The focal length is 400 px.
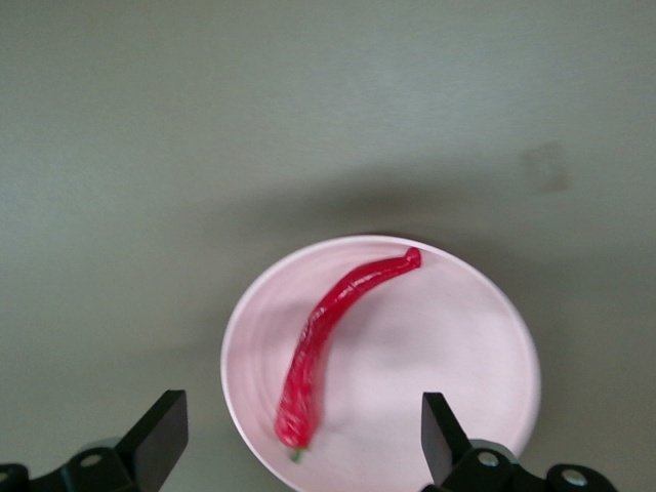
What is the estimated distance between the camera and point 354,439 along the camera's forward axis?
0.287m

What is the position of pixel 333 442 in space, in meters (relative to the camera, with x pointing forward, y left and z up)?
(0.289, -0.002, -0.140)

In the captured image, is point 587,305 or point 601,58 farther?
point 587,305

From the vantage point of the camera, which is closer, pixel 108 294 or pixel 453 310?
pixel 453 310

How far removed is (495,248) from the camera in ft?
0.808

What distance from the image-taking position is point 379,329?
0.265 metres

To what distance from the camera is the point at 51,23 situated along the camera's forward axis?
0.250 meters

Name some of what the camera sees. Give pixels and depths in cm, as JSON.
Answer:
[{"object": "chili", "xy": [312, 340], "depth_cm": 24.9}]

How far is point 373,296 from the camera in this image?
10.23 inches

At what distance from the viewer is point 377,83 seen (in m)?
0.233

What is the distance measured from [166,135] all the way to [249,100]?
61 millimetres

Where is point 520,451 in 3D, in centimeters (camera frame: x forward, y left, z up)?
(27.5, -13.2, -14.0)

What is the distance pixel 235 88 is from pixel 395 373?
0.699ft

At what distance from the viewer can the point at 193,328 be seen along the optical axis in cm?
28.8

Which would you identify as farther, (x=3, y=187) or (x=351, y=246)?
(x=3, y=187)

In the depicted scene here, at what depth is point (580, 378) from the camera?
0.258m

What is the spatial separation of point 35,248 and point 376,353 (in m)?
0.260

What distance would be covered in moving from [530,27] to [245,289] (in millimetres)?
233
